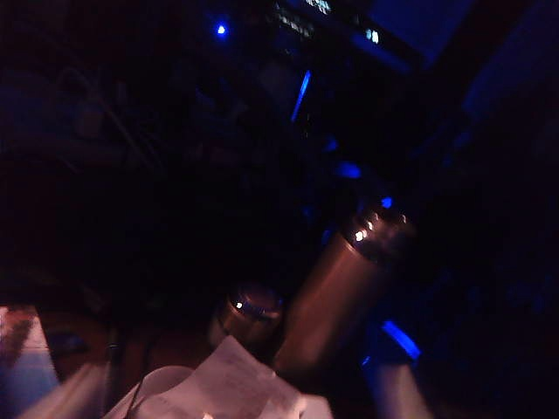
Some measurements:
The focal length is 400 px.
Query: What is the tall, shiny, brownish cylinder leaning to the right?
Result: A metallic bottle or flask
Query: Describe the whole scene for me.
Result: It is a very dark, blurry view of a cluttered surface, with small blue lights glowing in the background. A tall metallic cylinder and a shorter rounded shiny object stand near the middle, with pale paper in front of them. Parts of pale, blurred shapes show along the bottom edge.
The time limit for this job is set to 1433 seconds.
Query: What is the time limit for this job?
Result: The time limit for this job is 1433 seconds.
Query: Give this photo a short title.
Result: Dark Desk with Blue Lights
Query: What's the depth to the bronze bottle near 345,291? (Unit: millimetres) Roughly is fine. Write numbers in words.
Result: three hundred eighty-four millimetres
